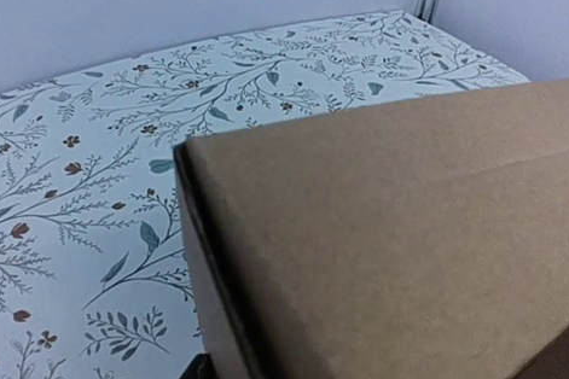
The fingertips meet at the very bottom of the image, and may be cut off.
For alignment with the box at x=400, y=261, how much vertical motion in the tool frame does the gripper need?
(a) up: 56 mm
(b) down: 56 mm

a

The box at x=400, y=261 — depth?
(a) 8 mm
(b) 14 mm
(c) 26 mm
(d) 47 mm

d

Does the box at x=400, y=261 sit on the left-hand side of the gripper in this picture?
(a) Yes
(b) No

b

